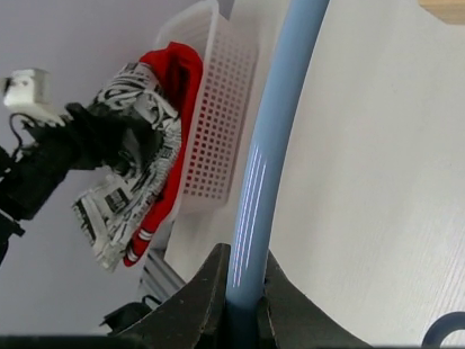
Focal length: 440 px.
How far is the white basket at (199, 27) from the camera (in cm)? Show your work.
Physical size ≈ 30.6 cm
Edge pixels: (199, 3), (228, 196)
Apparent size = sqrt((228 - 199)^2 + (196 - 3)^2) = 195 px
Distance from the camera = focal length * physical size / apparent size = 440 * 30.6 / 195 = 69.0 cm
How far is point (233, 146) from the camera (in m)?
0.704
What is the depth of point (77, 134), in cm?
55.9
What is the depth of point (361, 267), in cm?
47.0
